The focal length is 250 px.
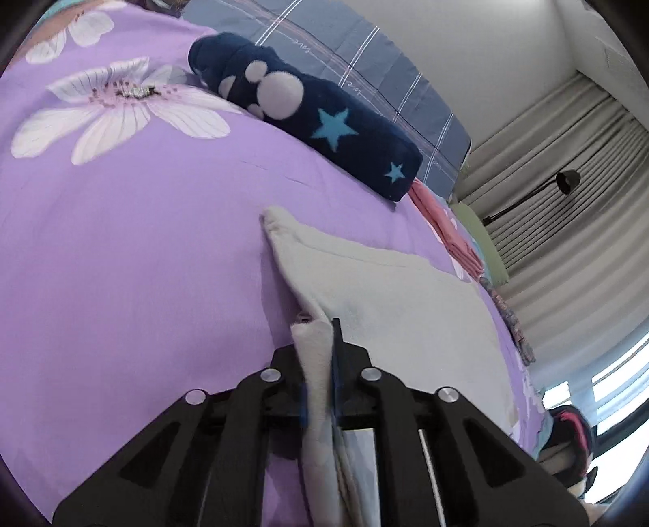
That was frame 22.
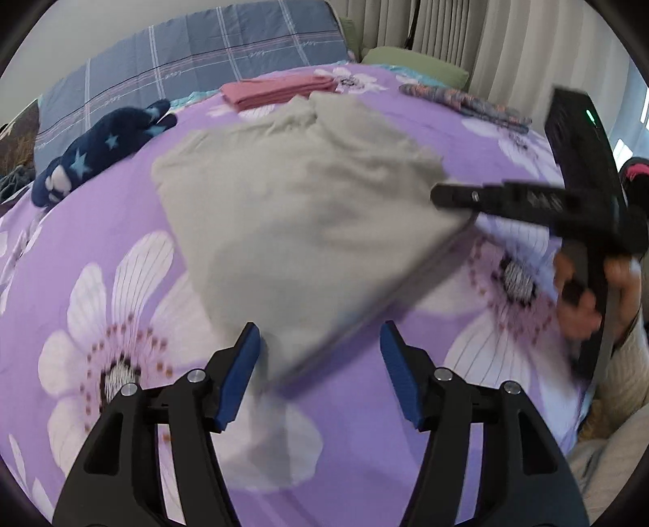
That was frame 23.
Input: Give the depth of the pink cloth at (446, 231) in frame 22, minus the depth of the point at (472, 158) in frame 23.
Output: 0.192 metres
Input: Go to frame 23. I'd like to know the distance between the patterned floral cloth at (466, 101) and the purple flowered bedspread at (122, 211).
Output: 0.533 metres
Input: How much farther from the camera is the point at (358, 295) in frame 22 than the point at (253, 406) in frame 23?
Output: 0.046 metres
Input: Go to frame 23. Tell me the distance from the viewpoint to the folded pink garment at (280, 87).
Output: 0.350 metres
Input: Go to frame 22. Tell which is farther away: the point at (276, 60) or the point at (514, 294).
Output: the point at (514, 294)
